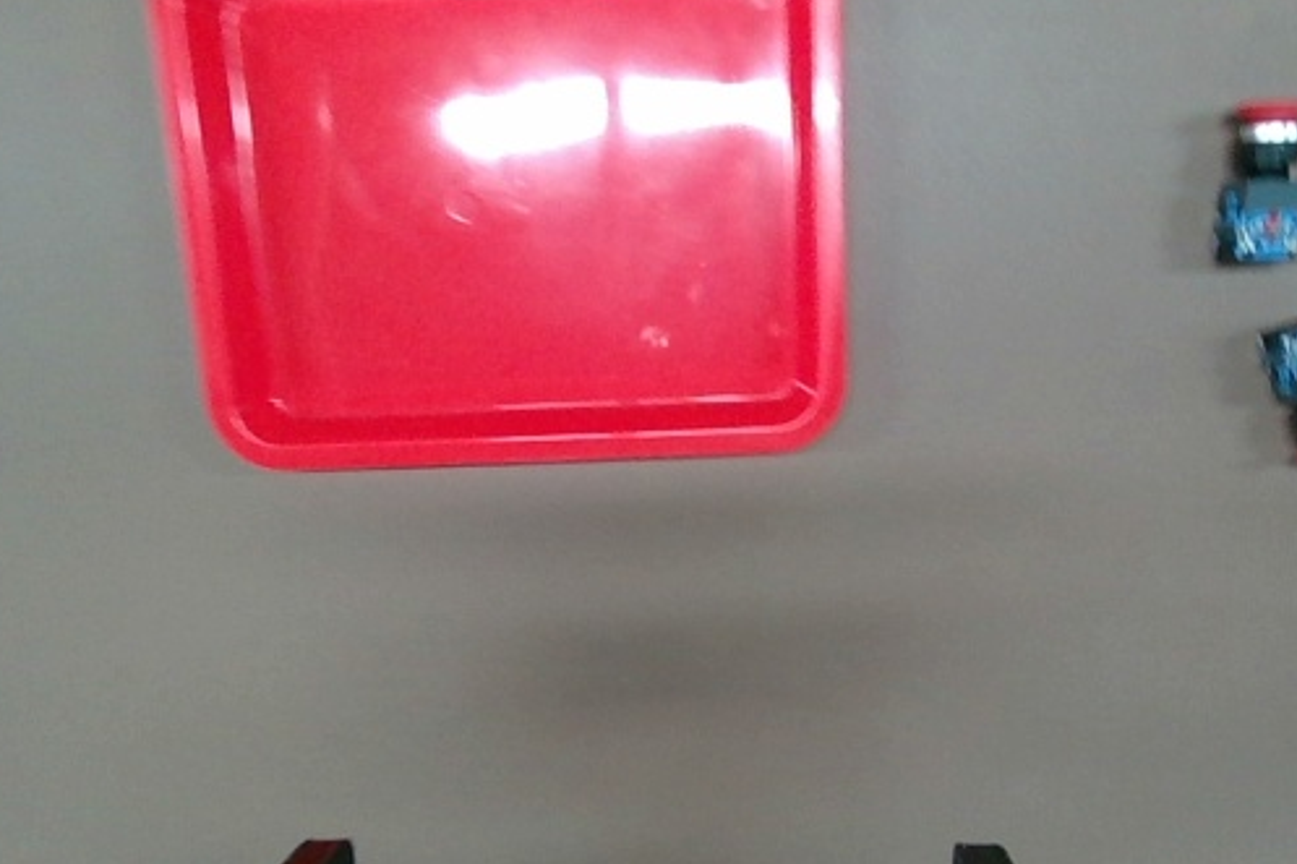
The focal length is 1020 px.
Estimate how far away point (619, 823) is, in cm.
60.6
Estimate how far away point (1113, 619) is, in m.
0.581
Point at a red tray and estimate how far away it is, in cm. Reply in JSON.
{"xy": [507, 165], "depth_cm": 52.5}
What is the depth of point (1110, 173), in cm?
53.1
